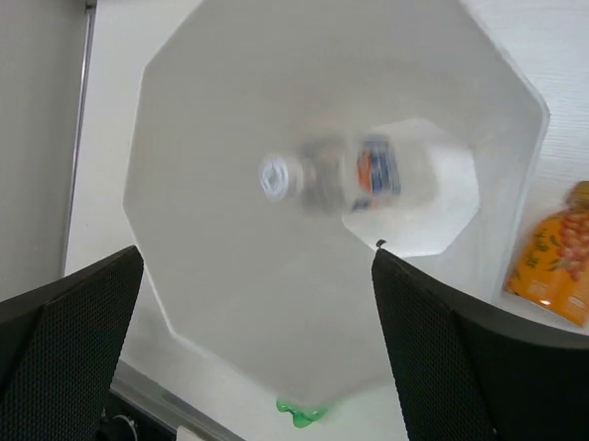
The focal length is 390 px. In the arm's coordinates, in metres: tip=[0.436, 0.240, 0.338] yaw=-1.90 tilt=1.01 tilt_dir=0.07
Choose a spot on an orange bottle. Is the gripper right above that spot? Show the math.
Orange bottle: pixel (551, 273)
Going straight down, the gripper lands at: (422, 229)
Error right in the image ≈ 0.113 m
Error up in the image ≈ -0.030 m
Image right, in the arm's axes = (cos(yaw), sin(yaw)) = (cos(-1.90), sin(-1.90)) = (-0.323, -0.946)
Image up, in the arm's axes = (-sin(yaw), cos(yaw)) = (0.946, -0.323)
Move = error right × image right + error up × image up = 0.113 × (-0.323, -0.946) + (-0.030) × (0.946, -0.323) = (-0.065, -0.097) m
New position = tip + move = (0.436, 0.240) + (-0.065, -0.097) = (0.371, 0.143) m
Length of the move = √((-0.065)² + (-0.097)²) = 0.117 m
Lined up (within 0.02 m)? 0.117 ≥ 0.02, so no
